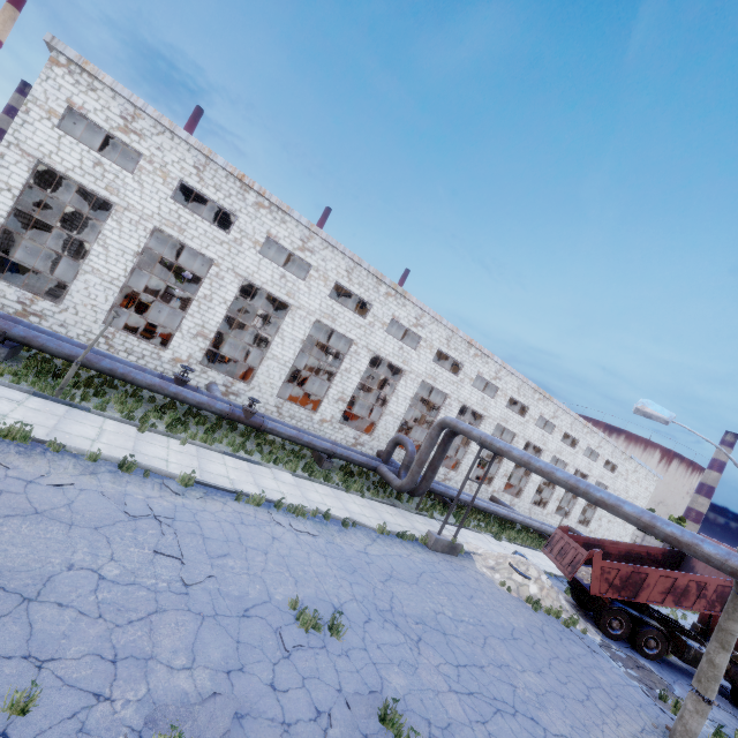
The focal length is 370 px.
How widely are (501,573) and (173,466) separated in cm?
1404

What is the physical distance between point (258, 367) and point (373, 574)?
524 inches

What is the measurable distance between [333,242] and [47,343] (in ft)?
45.1

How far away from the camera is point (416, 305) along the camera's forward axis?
24.4m

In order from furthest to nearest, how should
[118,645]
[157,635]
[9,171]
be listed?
1. [9,171]
2. [157,635]
3. [118,645]

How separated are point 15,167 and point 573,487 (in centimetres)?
2409

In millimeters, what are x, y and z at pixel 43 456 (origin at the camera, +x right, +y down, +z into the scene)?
(-7607, 2033, 8617)

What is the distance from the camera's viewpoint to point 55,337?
539 inches

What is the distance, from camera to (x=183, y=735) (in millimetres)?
4594

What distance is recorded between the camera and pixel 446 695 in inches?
299

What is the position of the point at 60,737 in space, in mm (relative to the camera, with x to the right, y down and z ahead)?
(-3376, 4033, 4039)

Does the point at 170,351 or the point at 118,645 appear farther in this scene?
the point at 170,351

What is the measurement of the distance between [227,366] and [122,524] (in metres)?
16.5

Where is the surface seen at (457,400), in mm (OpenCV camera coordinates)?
(6709, 2412, 28062)

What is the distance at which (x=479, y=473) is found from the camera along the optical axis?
1439 inches

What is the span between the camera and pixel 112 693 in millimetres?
4684

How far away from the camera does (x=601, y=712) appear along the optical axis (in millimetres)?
9883

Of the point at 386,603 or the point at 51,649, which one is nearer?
the point at 51,649

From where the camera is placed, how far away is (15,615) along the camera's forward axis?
501 centimetres

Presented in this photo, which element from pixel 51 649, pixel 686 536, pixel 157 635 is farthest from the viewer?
pixel 686 536

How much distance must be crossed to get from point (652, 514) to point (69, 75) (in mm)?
25933

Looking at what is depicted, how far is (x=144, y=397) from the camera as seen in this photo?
52.5 ft
